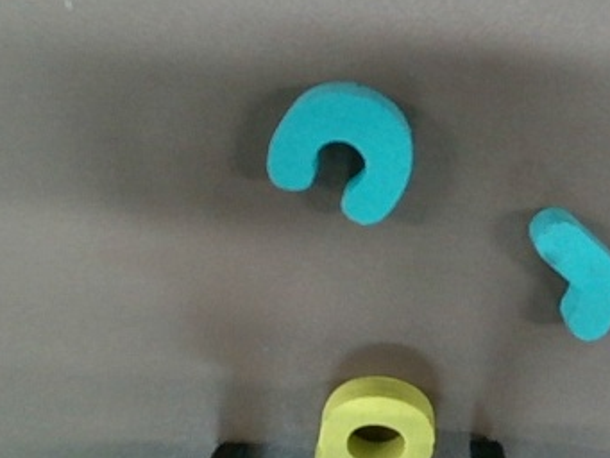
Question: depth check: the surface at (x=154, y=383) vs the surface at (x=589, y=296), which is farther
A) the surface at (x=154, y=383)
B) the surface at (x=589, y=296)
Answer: A

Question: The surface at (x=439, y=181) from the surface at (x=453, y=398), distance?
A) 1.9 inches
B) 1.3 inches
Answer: A

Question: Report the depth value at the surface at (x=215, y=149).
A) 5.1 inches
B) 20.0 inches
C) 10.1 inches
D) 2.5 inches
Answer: A

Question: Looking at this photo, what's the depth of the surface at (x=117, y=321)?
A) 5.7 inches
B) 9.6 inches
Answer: A

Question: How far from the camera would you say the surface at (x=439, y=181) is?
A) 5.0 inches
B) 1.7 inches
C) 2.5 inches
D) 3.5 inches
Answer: A

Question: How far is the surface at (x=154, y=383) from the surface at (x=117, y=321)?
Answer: 0.6 inches

